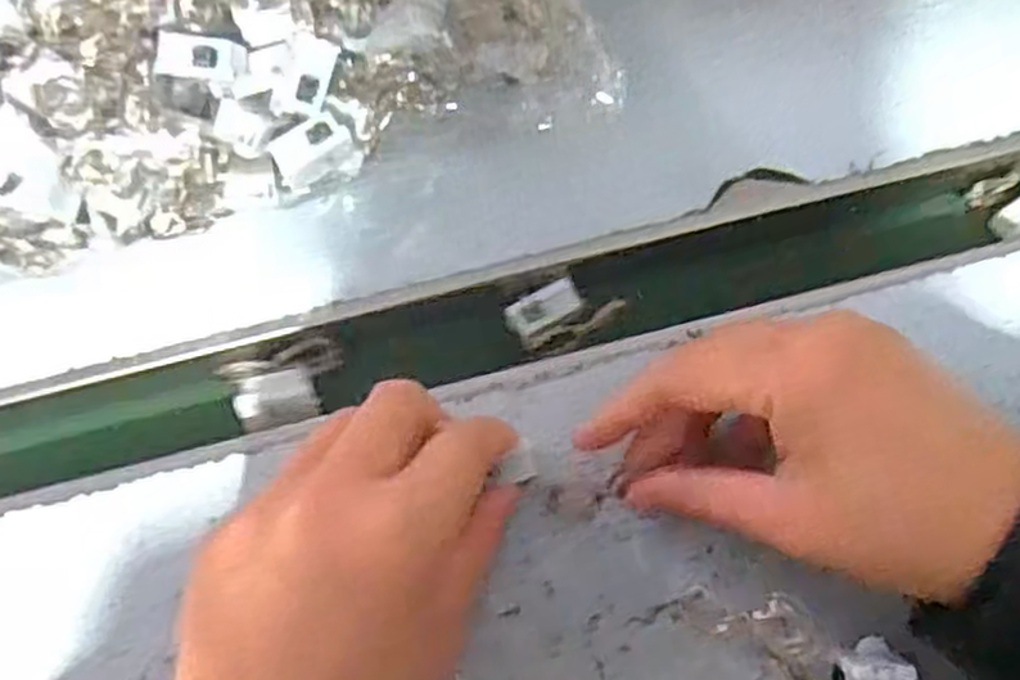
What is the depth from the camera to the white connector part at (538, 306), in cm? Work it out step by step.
Edges: (507, 325), (577, 291)
True size across the line of sight ≈ 3.0 cm
Size in pixels = sqrt((577 - 507)^2 + (325 - 291)^2) = 78 px
Focal length ≈ 910 px
Distance = focal length * true size / size in pixels = 910 * 3.0 / 78 = 35.0 cm
